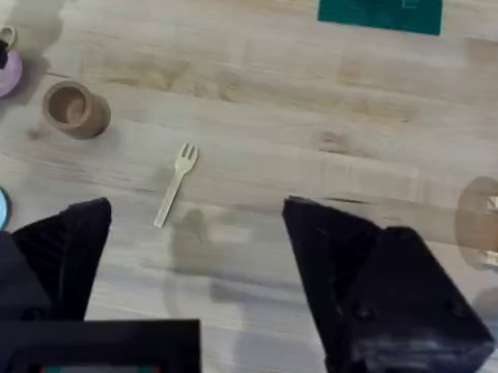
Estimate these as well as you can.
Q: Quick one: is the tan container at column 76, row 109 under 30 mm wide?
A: no
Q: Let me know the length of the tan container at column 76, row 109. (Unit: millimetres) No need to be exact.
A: 79
